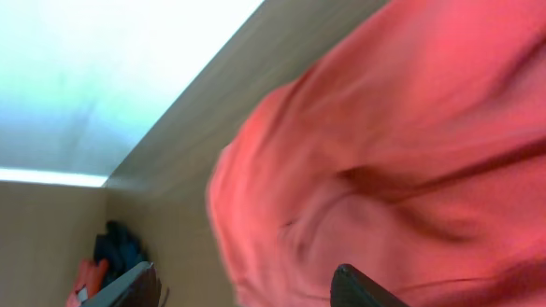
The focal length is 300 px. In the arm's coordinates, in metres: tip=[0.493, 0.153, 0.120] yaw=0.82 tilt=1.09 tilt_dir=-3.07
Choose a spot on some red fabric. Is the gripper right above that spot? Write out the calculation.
Red fabric: pixel (380, 173)
Going straight down, the gripper lands at: (430, 260)
Offset right in the picture ≈ -0.022 m
Offset up in the picture ≈ 0.053 m
Picture right, in the arm's axes = (cos(yaw), sin(yaw)) = (cos(0.82), sin(0.82)) = (0.682, 0.731)
Picture up, in the arm's axes = (-sin(yaw), cos(yaw)) = (-0.731, 0.682)
Move = offset right · picture right + offset up · picture up = -0.022 · (0.682, 0.731) + 0.053 · (-0.731, 0.682) = (-0.054, 0.020) m
Goal = tip + move = (0.493, 0.153) + (-0.054, 0.020) = (0.439, 0.173) m
Length of the move = √((-0.054)² + 0.020²) = 0.058 m
Lined up (within 0.02 m)? 0.058 ≥ 0.02, so no
